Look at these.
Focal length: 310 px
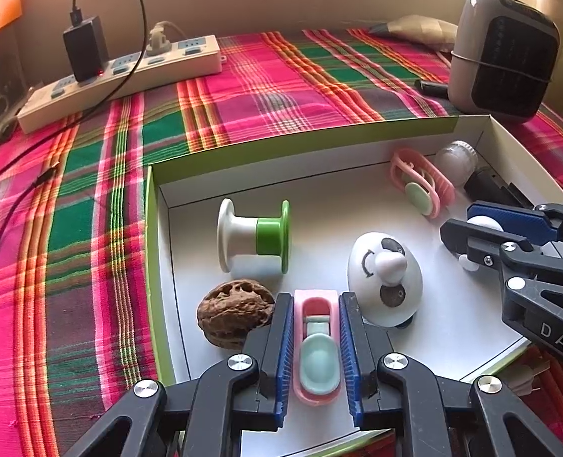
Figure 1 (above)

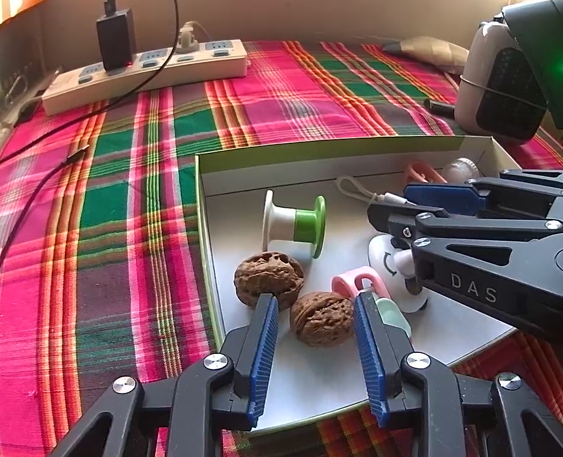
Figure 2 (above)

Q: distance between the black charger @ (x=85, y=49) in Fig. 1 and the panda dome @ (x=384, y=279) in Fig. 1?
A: About 352mm.
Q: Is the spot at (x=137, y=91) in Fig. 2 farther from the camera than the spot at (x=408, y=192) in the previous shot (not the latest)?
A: Yes.
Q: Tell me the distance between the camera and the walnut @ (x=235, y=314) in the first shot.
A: About 111mm.
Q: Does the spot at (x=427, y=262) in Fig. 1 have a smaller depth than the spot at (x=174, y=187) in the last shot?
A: Yes.
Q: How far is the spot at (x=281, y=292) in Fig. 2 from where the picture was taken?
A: About 134mm.
